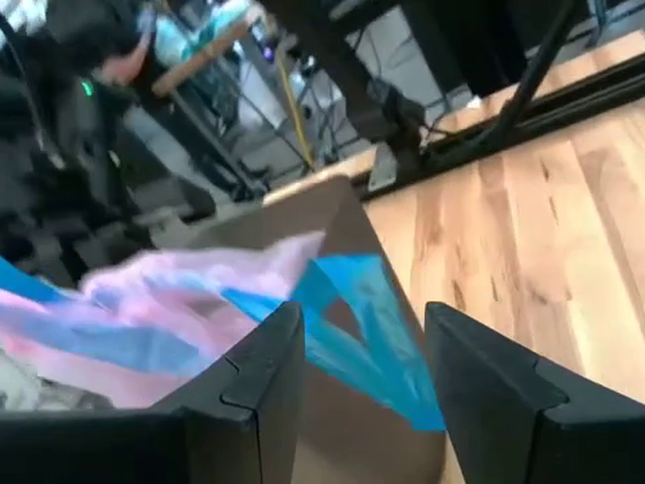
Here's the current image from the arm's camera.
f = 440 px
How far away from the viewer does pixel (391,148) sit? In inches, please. I'd say 26.8 in.
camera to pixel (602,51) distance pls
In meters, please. 0.651 m from the camera.
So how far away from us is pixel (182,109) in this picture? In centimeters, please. Maybe 274.6 cm.
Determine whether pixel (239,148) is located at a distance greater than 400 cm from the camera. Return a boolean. False
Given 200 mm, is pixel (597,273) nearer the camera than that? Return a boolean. False
